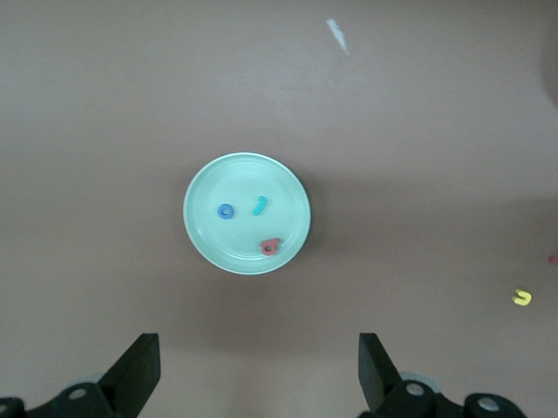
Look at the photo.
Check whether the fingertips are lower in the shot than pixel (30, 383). no
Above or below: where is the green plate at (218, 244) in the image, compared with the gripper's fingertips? above
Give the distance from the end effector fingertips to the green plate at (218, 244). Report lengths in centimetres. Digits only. 40.7
